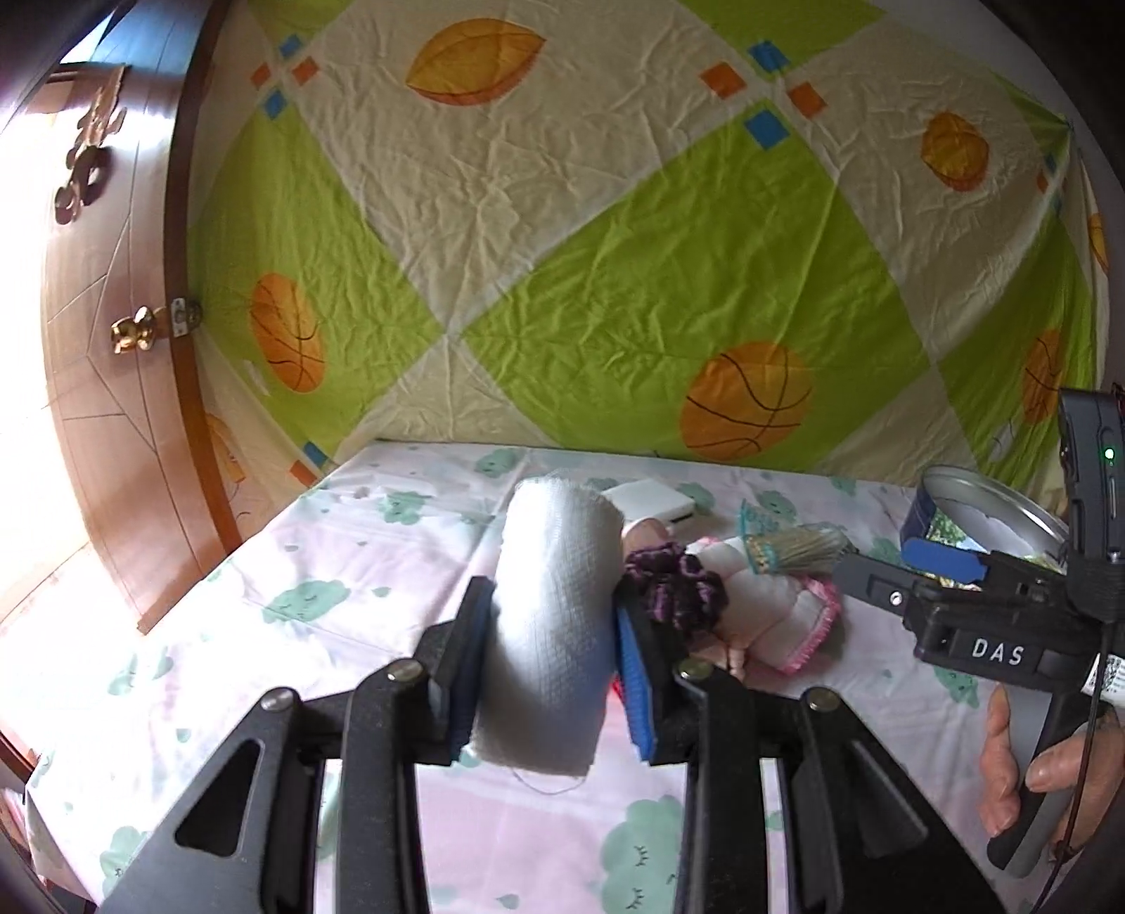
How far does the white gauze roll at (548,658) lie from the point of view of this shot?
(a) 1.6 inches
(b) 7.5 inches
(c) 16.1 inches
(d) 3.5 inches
d
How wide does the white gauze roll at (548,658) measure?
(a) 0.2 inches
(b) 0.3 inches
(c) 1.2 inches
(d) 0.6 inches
c
